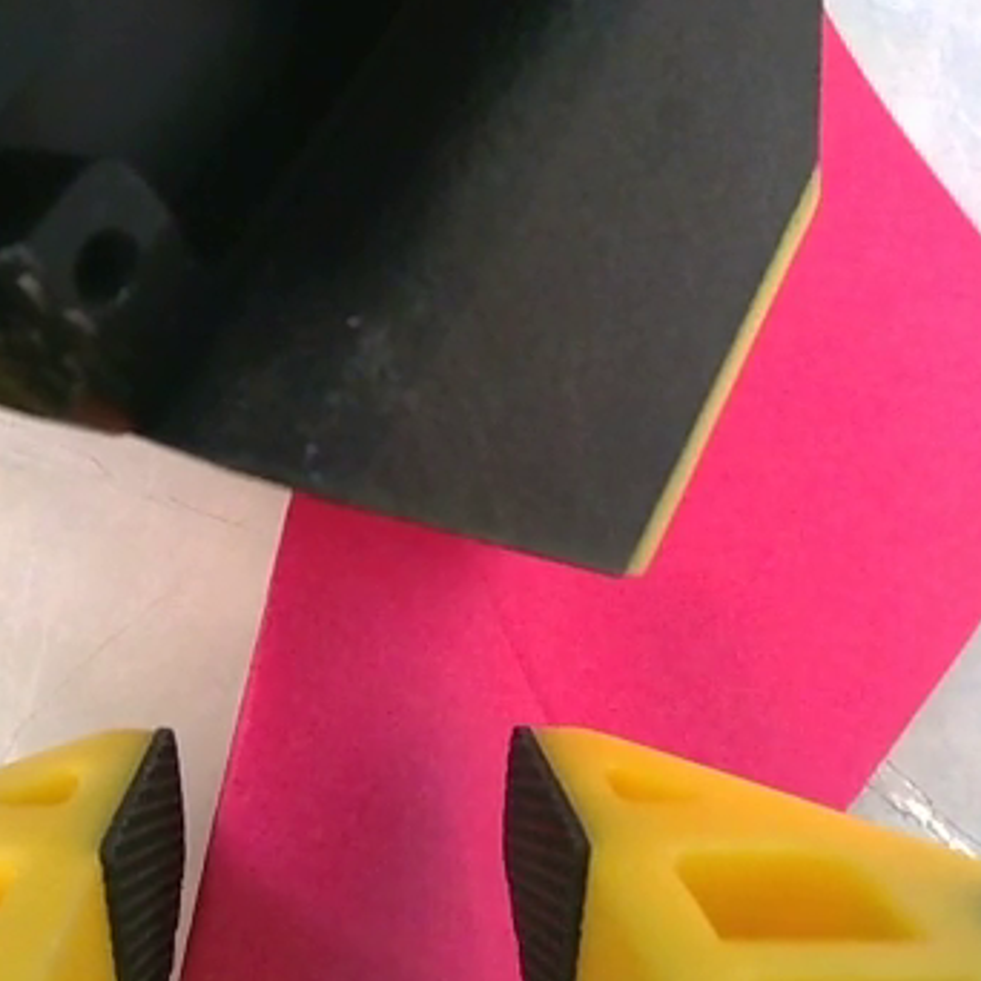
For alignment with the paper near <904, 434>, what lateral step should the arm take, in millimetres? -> 78 millimetres to the right.
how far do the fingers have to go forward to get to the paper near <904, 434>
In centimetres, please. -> Approx. 6.7 centimetres.
